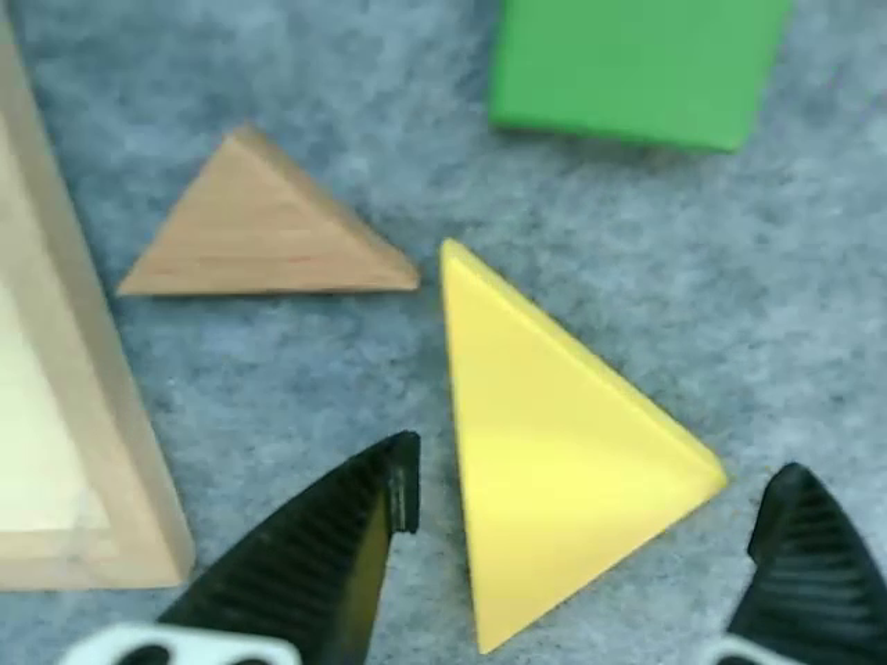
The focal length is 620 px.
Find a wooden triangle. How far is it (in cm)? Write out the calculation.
Location: (265, 229)
Opposite edges: (268, 142), (268, 293)
Size in the image = 293 - 142 = 151 px
True size ≈ 2.3 cm
Depth = focal length · true size / size in the image = 620 · 2.3 / 151 = 9.4 cm
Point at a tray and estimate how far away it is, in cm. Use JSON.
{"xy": [83, 402], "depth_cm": 11.0}
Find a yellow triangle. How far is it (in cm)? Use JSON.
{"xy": [555, 444], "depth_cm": 10.4}
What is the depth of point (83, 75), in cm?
9.3
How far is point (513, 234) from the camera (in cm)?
10.2
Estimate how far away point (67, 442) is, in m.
0.121
